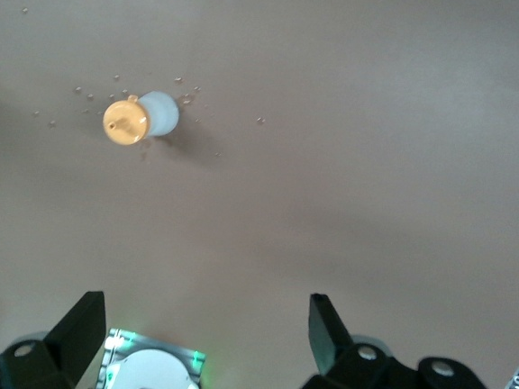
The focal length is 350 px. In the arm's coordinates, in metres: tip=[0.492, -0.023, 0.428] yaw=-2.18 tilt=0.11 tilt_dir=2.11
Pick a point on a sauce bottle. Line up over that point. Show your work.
Sauce bottle: pixel (142, 118)
Where the gripper would land: (235, 154)
Offset right in the image ≈ -0.104 m
Offset up in the image ≈ 0.071 m
Image right, in the arm's axes = (cos(yaw), sin(yaw)) = (cos(-2.18), sin(-2.18)) = (-0.572, -0.820)
Image up, in the arm's axes = (-sin(yaw), cos(yaw)) = (0.820, -0.572)
Move = offset right × image right + offset up × image up = -0.104 × (-0.572, -0.820) + 0.071 × (0.820, -0.572) = (0.118, 0.045) m
Goal = tip + move = (0.492, -0.023) + (0.118, 0.045) = (0.610, 0.022) m
Length of the move = √(0.118² + 0.045²) = 0.126 m
Lined up before moving (within 0.02 m)? 0.126 ≥ 0.02, so no
